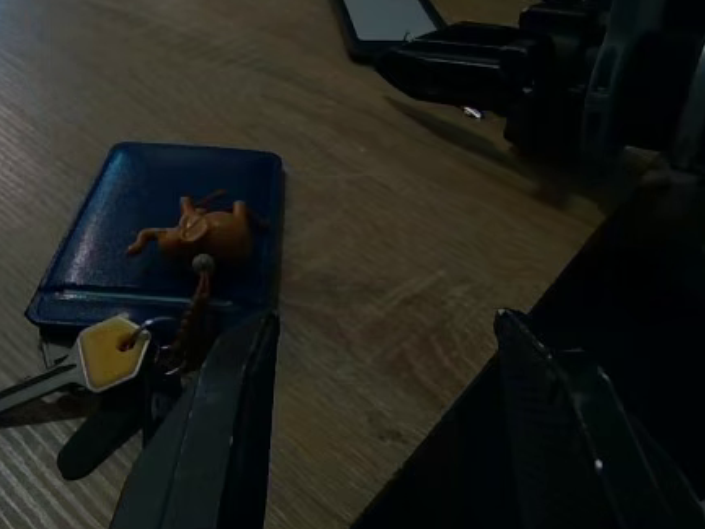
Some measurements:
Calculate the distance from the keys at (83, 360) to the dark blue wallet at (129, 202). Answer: 0.074 meters.
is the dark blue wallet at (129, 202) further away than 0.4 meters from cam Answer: No.
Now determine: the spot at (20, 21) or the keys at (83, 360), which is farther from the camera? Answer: The spot at (20, 21).
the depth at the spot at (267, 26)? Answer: 0.393 meters.
